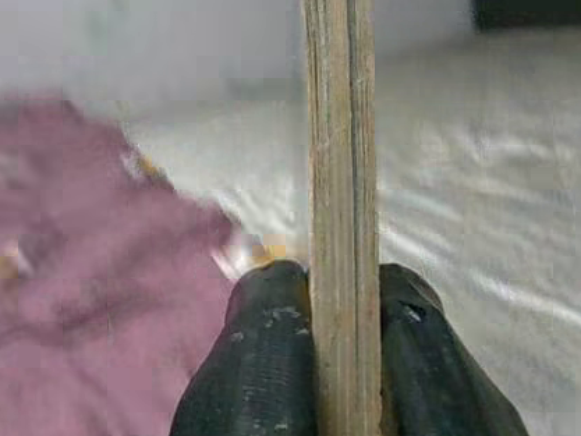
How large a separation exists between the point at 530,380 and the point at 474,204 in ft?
0.951

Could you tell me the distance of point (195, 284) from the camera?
48.8cm

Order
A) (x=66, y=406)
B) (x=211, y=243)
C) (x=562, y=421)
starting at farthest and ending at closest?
(x=211, y=243), (x=66, y=406), (x=562, y=421)

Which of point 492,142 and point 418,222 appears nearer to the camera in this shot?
point 418,222

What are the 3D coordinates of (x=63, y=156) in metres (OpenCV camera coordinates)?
(-0.421, -0.112, 1.056)

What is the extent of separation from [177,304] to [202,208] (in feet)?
0.659

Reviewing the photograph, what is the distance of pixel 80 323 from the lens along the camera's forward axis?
1.517ft

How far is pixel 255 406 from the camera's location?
0.058 meters

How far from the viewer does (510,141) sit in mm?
768

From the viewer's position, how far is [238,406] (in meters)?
0.059

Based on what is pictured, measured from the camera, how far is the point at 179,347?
0.397 meters

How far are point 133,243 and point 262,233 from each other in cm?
14.2

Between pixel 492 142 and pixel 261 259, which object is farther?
pixel 492 142

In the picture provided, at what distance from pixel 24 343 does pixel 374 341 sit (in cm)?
45.1

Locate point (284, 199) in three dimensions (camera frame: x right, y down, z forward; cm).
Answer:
(-0.7, -2.2, 72.3)

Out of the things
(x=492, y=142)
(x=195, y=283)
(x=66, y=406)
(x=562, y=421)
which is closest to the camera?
(x=562, y=421)

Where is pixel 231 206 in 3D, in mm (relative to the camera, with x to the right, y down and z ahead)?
(-76, -13, 736)

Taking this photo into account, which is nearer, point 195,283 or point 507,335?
point 507,335

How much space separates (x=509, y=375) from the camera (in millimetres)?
348

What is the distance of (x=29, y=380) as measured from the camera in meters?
0.395

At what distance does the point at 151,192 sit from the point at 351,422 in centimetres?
75.3

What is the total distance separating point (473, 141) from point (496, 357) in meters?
0.492

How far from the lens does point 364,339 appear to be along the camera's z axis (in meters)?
0.066
